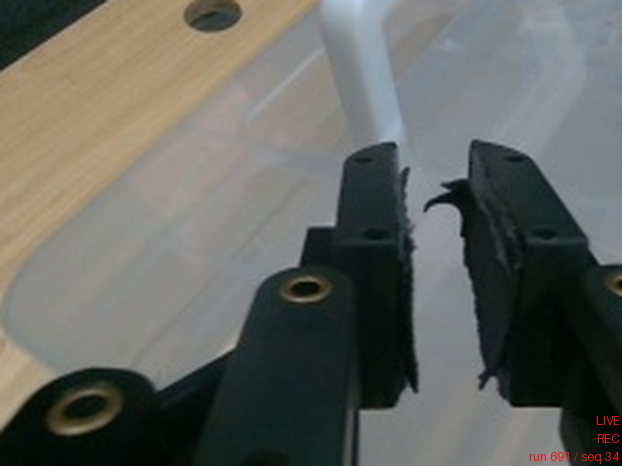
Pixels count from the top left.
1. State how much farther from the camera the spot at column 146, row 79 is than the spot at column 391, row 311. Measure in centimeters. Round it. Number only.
41
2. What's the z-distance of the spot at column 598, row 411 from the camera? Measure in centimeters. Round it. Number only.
7
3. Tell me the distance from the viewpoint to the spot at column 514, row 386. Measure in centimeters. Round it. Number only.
9
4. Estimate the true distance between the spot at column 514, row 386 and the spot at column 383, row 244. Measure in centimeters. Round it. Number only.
3
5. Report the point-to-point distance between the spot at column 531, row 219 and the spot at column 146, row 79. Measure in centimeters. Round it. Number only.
46
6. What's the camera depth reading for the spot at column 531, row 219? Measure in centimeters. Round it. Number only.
8
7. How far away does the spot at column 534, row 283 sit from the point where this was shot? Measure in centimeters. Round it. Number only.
8
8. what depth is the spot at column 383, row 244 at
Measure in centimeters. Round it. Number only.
8
